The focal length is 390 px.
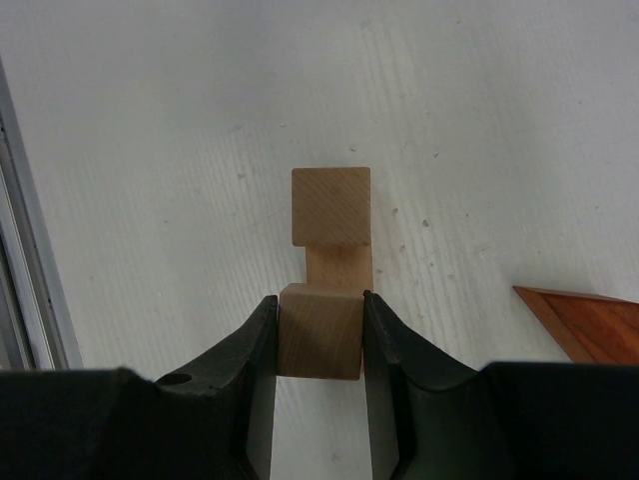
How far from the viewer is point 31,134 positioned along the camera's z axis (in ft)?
0.654

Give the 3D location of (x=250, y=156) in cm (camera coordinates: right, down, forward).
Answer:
(-3.8, -4.4, 19.3)

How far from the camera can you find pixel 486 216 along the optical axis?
186 mm

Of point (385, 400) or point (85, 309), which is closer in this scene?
point (385, 400)

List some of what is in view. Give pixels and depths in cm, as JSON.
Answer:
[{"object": "reddish wedge", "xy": [585, 321], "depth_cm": 15.6}]

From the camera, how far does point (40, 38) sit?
19.9 centimetres

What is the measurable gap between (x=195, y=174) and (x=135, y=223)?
0.039 meters

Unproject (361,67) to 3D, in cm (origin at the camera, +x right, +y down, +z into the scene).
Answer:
(1.7, -8.7, 19.0)

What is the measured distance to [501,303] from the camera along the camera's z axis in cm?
18.6

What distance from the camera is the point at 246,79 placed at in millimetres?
193

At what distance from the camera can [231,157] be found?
0.635 ft

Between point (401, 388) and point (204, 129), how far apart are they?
6.52 inches

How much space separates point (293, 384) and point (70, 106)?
180 millimetres

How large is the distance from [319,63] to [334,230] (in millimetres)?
91

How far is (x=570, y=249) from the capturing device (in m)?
0.184

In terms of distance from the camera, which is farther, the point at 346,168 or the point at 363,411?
the point at 363,411

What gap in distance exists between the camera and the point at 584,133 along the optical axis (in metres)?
0.184

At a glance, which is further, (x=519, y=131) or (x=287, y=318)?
(x=519, y=131)
